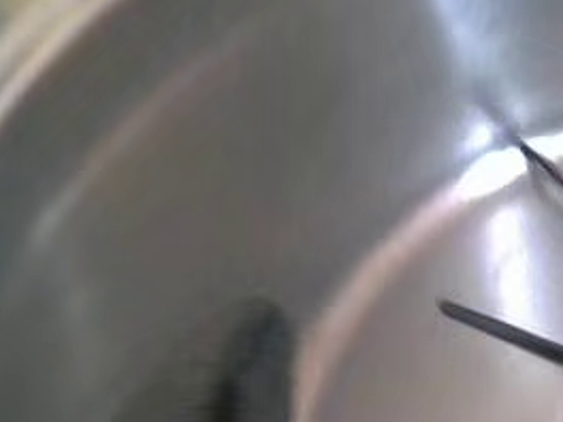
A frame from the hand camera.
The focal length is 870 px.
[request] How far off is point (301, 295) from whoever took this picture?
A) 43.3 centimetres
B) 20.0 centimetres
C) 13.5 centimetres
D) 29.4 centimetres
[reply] D
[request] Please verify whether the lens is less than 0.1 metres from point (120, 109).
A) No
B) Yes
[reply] A
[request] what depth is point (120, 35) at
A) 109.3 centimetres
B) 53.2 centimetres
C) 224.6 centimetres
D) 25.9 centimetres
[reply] D
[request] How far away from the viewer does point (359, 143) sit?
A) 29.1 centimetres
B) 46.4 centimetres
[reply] A
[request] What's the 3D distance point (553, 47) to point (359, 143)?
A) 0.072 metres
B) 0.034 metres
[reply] A
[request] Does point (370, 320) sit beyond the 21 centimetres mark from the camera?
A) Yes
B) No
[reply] A
